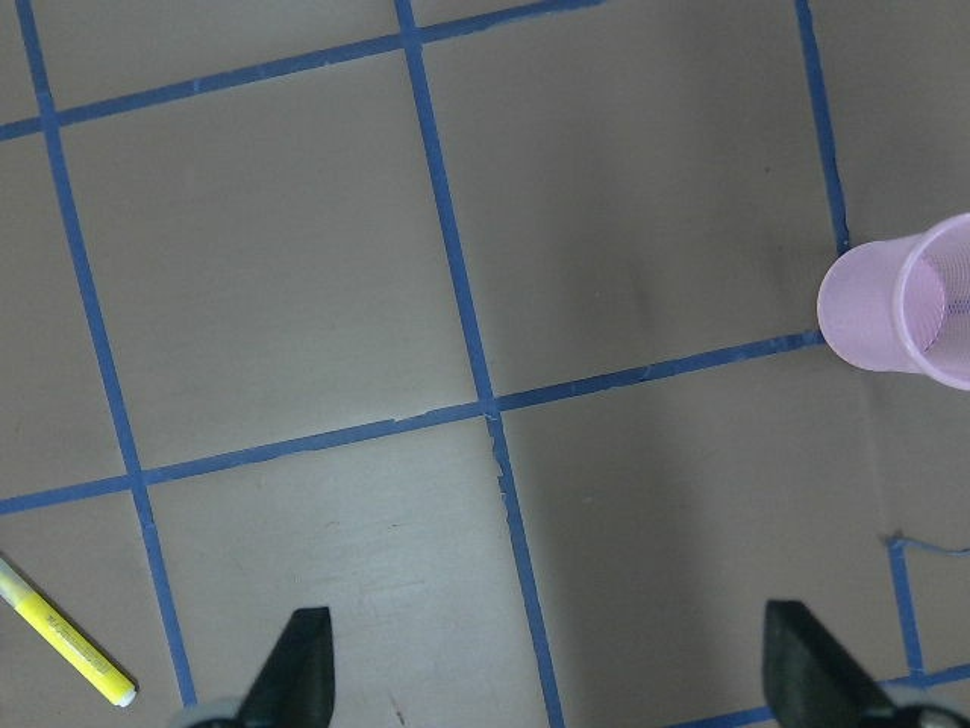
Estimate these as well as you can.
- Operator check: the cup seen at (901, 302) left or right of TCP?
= right
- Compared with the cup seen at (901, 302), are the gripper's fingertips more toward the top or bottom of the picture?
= bottom
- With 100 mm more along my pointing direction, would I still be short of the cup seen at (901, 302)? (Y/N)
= Y
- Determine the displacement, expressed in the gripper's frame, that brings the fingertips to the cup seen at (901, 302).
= 193 mm to the right; 67 mm up; 203 mm forward
